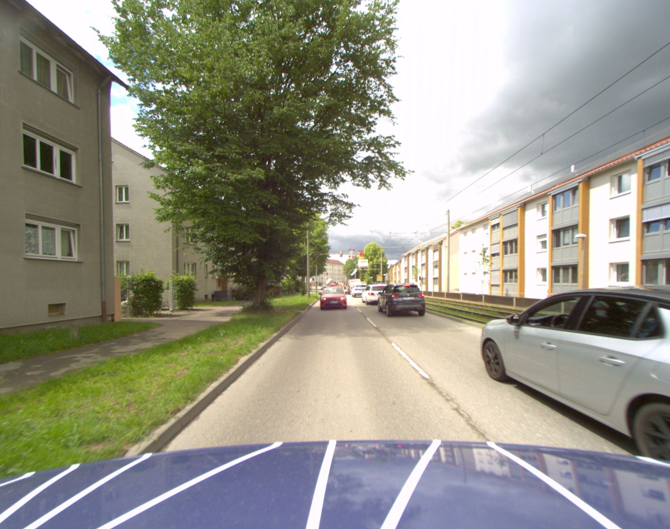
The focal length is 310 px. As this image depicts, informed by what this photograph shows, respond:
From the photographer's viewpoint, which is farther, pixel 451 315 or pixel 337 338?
pixel 451 315

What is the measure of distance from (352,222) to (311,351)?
11379 mm

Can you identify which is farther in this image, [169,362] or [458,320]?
[458,320]

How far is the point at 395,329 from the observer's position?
11.5m

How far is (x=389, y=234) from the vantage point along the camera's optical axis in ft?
119

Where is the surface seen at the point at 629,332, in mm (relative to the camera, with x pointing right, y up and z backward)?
(2547, -598, -2645)

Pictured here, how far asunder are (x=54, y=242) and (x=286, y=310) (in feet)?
37.1

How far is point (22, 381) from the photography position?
16.2 feet

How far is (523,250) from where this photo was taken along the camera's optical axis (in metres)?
27.0

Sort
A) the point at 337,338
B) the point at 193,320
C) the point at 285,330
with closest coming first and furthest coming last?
the point at 337,338
the point at 285,330
the point at 193,320

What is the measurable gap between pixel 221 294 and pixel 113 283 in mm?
14353

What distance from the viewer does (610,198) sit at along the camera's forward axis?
19035 millimetres

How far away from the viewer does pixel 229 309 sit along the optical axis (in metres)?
19.4

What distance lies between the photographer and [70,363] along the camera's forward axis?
6.20 metres

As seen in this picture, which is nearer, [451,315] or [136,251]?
[451,315]

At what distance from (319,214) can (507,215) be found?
22.4m

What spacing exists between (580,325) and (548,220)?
2583cm

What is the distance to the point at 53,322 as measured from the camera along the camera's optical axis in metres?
9.38

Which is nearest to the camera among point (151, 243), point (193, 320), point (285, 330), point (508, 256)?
point (285, 330)

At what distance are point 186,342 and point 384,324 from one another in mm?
7792

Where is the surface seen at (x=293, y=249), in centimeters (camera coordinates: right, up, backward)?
(-217, 76, -1611)

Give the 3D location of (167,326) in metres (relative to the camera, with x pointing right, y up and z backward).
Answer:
(-6.53, -2.45, -11.78)

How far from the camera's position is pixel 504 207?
1433 inches
